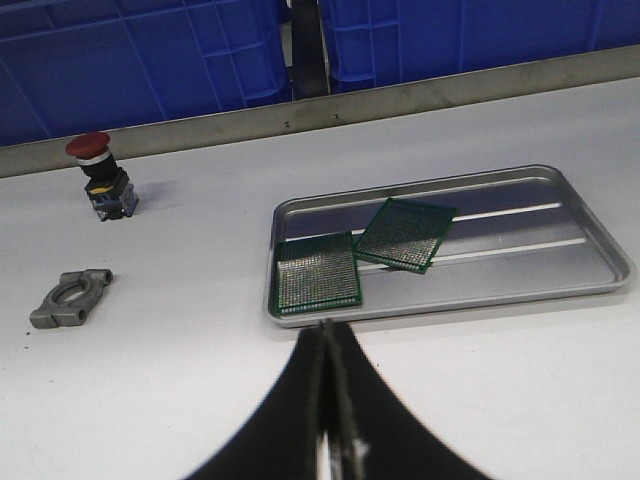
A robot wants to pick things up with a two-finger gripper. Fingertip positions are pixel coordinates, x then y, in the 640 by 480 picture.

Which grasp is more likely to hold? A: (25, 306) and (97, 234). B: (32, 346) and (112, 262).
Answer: B

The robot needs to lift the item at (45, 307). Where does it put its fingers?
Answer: [[38, 302], [112, 298]]

